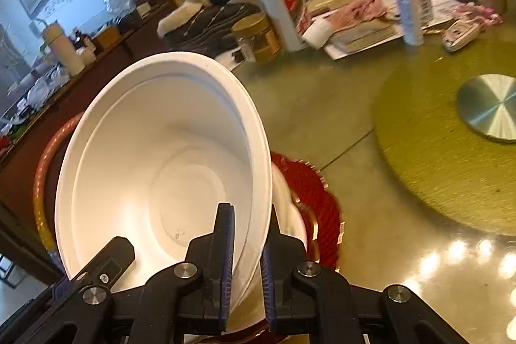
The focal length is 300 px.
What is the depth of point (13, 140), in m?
0.915
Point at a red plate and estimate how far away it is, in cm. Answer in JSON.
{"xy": [319, 207], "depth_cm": 22.6}
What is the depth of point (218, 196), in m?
0.168
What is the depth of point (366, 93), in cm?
40.0
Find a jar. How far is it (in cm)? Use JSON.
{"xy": [254, 34], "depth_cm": 51.2}
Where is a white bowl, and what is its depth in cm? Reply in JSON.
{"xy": [171, 141], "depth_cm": 18.9}
